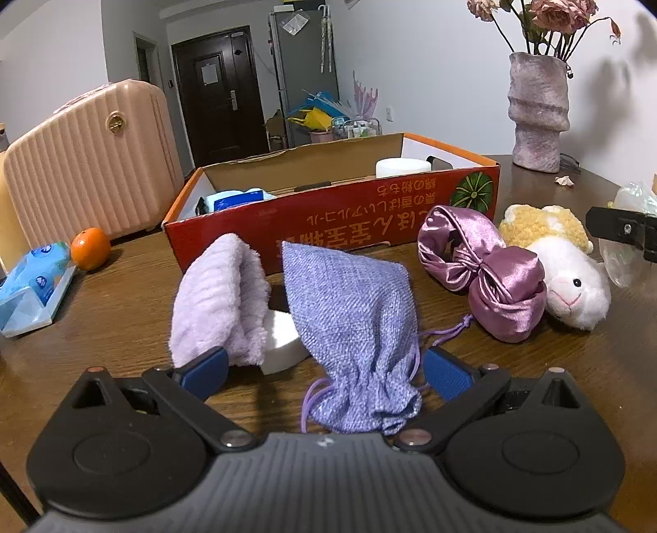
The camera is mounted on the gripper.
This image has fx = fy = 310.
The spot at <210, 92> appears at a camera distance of 3.73 m.
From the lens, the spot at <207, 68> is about 3.51 m away.
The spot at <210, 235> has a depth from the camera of 0.24 m.
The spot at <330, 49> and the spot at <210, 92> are 2.30 m apart.
